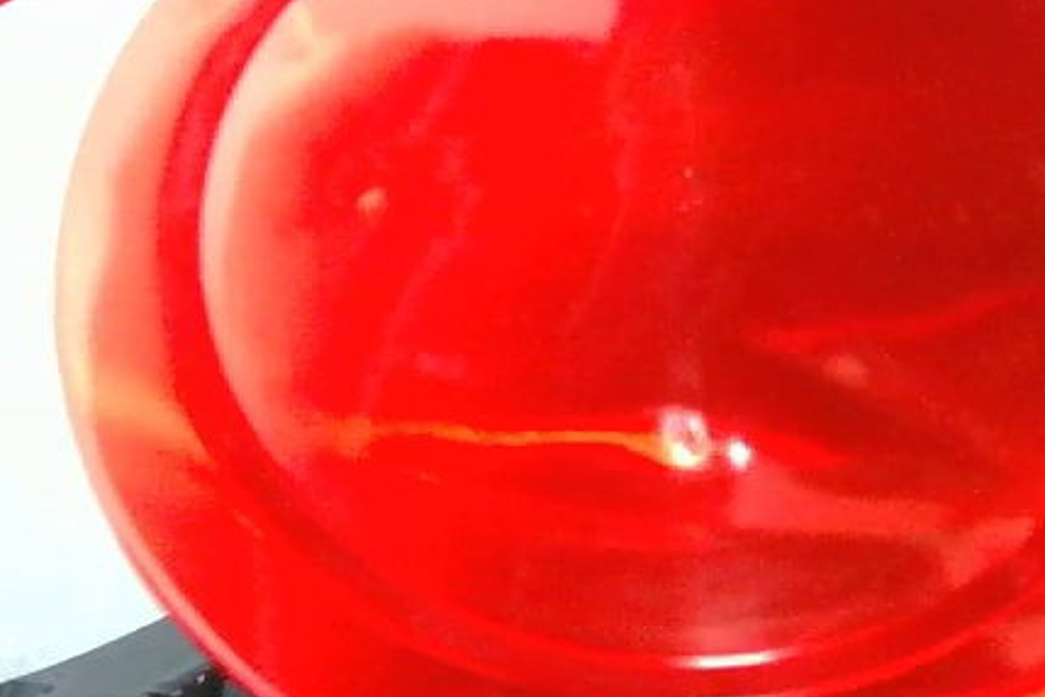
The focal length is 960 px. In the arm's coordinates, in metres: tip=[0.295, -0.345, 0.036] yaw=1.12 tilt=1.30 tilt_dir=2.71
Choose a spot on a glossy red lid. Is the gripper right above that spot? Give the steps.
Glossy red lid: at (678, 271)
Going straight down, the gripper lands at: (661, 516)
Error right in the picture ≈ 0.009 m
Error up in the picture ≈ -0.016 m (as if seen from straight overhead; perspective puts the point's pixel above the landing spot)
Picture right, in the arm's axes = (cos(yaw), sin(yaw)) = (cos(1.12), sin(1.12)) = (0.436, 0.900)
Picture up, in the arm's axes = (-sin(yaw), cos(yaw)) = (-0.900, 0.436)
Move = error right × picture right + error up × picture up = 0.009 × (0.436, 0.900) + (-0.016) × (-0.900, 0.436) = (0.018, 0.001) m
New position = tip + move = (0.295, -0.345) + (0.018, 0.001) = (0.313, -0.344) m
Distance to move = √(0.018² + 0.001²) = 0.018 m
Lined up (within 0.02 m)? 0.018 < 0.02, so yes
